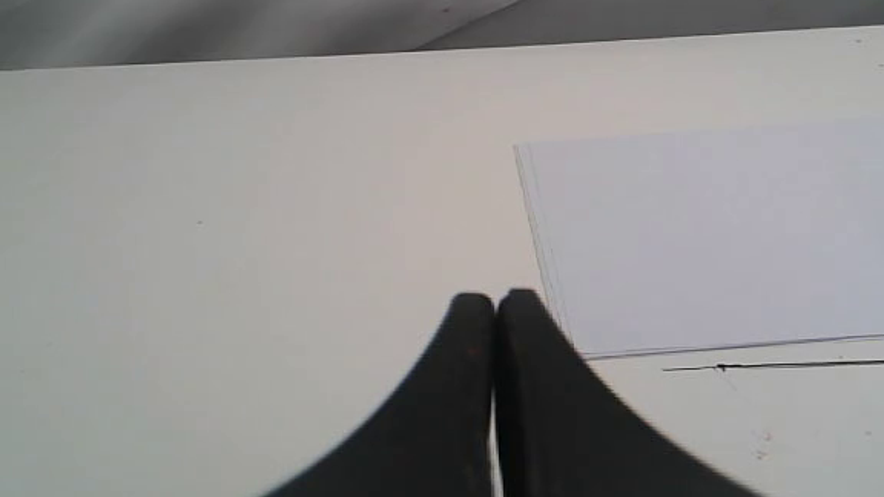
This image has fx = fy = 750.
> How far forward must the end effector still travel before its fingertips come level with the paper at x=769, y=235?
Approx. 303 mm
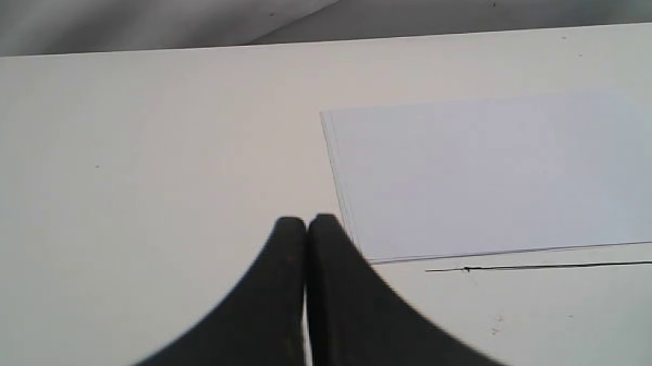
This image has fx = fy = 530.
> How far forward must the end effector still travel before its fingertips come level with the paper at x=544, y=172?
Approx. 306 mm
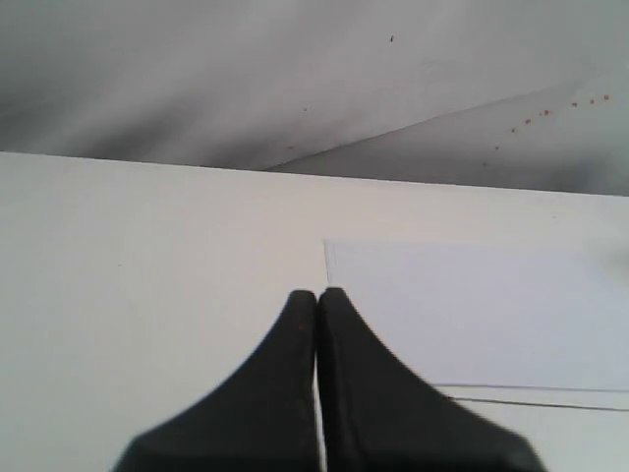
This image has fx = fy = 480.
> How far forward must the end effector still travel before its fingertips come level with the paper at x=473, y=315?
Approx. 292 mm
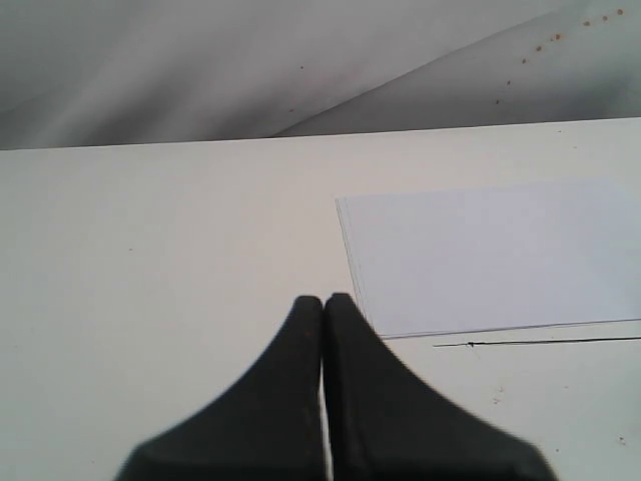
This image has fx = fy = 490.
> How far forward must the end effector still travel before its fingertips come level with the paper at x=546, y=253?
Approx. 308 mm
